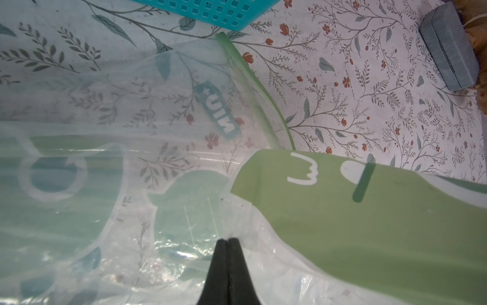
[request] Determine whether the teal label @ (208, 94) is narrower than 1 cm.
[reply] no
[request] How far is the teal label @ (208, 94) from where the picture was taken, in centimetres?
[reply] about 18.4 cm
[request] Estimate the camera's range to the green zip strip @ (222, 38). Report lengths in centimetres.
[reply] about 19.2 cm
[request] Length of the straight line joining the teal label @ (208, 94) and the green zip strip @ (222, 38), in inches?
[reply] about 2.5 in
